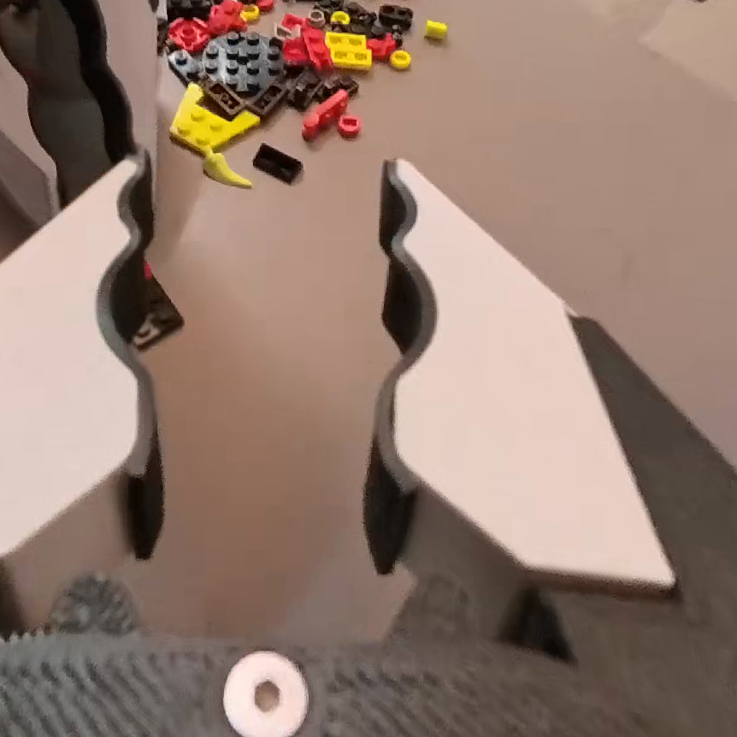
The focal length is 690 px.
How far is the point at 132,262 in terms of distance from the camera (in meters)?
0.099

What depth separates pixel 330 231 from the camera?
0.743 ft

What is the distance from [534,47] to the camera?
27.5cm

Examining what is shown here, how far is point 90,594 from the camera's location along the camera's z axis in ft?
0.202

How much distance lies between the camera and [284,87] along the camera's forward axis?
0.786 feet

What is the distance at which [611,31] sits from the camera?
0.286 meters

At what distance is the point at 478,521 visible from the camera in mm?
73

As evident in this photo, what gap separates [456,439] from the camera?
8.0 centimetres

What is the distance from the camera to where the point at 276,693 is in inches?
2.29
